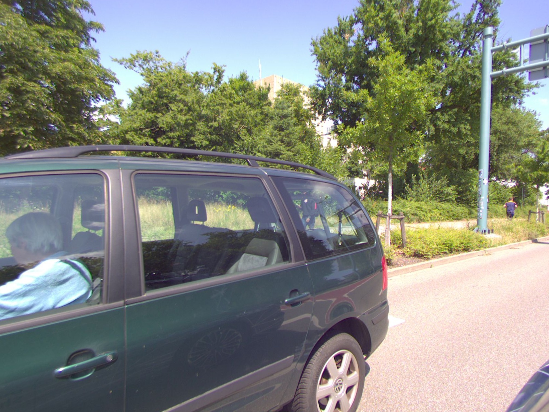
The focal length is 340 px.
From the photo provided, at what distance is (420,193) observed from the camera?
2261 cm

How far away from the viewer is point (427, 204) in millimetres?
22695

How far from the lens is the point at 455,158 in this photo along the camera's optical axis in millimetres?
35958

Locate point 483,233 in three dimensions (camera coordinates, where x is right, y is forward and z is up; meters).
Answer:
(7.01, 11.44, -0.89)

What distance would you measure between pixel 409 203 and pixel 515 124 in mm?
19525

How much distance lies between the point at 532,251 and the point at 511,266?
141 inches

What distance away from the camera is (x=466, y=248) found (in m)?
10.4

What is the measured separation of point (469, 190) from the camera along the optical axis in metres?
26.1

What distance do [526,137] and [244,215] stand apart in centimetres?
4117

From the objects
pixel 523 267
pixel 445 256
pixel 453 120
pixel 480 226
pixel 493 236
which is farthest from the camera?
pixel 453 120

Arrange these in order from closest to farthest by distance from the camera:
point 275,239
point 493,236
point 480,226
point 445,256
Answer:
point 275,239
point 445,256
point 493,236
point 480,226

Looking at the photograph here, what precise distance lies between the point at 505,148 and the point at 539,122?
58.8 ft

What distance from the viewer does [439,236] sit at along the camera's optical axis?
9473 millimetres

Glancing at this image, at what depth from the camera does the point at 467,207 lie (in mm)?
25056

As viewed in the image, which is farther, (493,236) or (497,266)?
(493,236)

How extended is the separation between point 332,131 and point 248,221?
288 inches

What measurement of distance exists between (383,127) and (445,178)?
17928mm

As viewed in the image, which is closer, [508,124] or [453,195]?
[453,195]

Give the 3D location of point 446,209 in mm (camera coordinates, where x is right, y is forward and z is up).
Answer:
(11508, 22807, -225)

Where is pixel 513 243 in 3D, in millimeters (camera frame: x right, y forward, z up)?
(8467, 12090, -1281)

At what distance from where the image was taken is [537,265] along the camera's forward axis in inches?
328

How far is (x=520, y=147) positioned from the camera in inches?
1407

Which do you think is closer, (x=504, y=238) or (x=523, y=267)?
(x=523, y=267)
